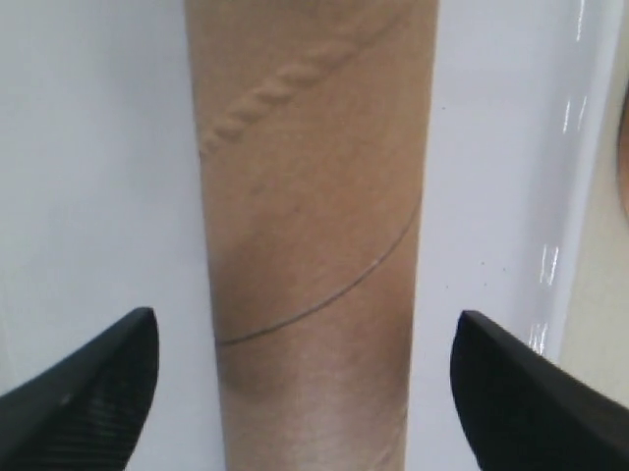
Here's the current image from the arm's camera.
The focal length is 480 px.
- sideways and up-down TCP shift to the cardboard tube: Right: 0.000 meters, then up: 0.064 meters.
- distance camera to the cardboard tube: 0.078 meters.
